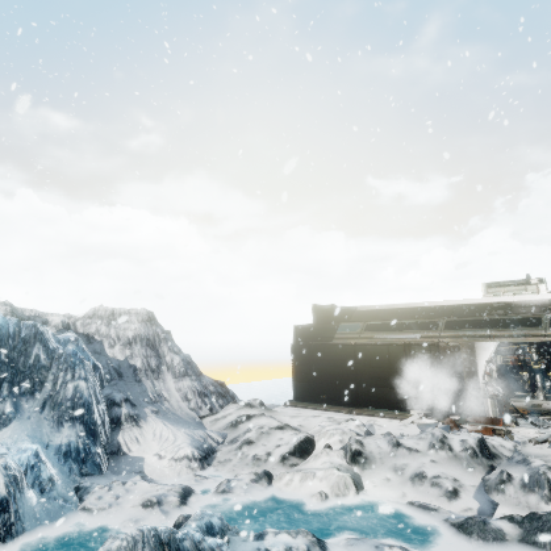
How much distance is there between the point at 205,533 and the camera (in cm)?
858

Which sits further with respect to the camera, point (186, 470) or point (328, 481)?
point (186, 470)

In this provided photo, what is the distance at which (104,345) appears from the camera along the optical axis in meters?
20.0

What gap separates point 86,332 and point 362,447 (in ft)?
45.7

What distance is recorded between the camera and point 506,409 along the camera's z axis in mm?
20777

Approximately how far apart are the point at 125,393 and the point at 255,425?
5.56 meters

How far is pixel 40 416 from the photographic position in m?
14.1

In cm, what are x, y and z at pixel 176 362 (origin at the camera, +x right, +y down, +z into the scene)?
(-479, 408, 2038)

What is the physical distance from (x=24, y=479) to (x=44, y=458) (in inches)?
60.7

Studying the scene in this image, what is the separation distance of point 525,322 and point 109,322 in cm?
2031

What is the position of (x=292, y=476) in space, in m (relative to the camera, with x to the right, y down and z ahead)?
(0.41, 5.61, 12.65)

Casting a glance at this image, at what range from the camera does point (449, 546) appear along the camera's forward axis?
31.5ft

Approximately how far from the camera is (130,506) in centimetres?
1105

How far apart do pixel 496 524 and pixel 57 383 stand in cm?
1399

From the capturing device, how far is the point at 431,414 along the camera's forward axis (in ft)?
55.8

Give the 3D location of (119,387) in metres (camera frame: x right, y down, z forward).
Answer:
(-6.65, 4.65, 17.90)

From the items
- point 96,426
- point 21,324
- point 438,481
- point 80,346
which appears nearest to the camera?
point 438,481

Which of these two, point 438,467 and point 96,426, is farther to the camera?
point 96,426

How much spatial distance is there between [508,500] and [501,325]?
42.0ft

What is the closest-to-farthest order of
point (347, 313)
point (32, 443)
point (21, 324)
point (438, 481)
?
point (438, 481) → point (32, 443) → point (21, 324) → point (347, 313)

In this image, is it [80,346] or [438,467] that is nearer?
[438,467]

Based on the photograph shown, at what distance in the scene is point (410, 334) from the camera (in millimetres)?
18728

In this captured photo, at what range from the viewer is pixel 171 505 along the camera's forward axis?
436 inches
